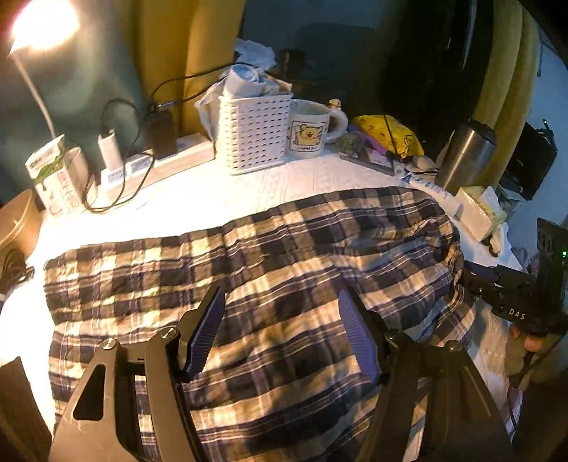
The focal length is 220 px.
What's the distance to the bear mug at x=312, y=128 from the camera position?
30.9cm.

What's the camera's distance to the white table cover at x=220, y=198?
26.6cm.

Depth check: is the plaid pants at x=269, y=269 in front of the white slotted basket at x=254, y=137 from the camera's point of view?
Yes.

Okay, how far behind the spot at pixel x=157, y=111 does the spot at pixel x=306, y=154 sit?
11.0cm.

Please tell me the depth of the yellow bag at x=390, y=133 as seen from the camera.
34.9cm.

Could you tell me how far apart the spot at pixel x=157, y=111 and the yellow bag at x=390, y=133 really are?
40.1cm.

